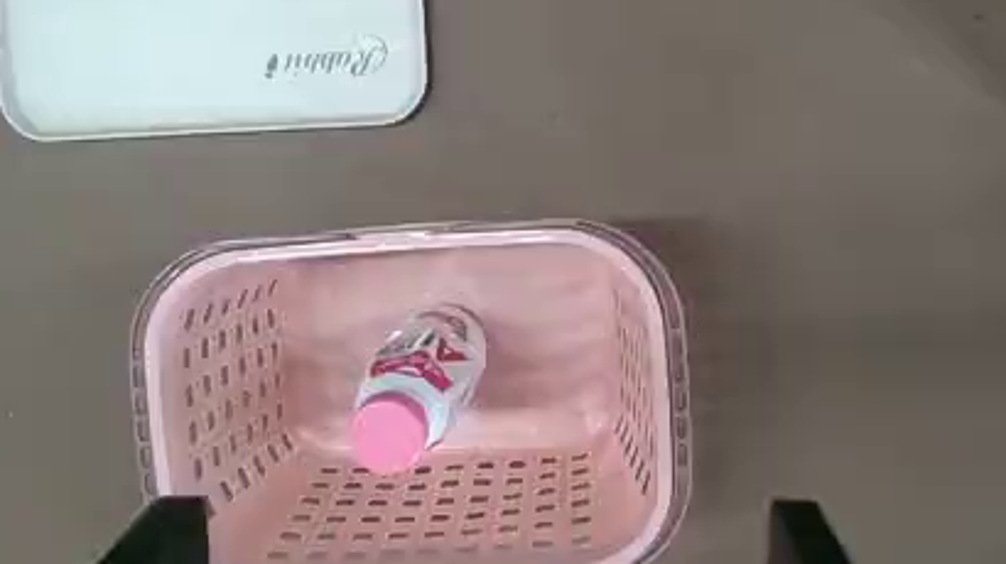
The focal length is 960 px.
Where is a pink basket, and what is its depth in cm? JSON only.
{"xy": [555, 484], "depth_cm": 62.2}
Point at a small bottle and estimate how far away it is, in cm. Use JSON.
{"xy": [425, 373], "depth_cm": 52.0}
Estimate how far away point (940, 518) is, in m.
0.677
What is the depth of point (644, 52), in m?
0.665
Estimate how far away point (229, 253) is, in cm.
50.8
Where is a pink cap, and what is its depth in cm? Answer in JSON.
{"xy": [391, 423], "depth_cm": 47.8}
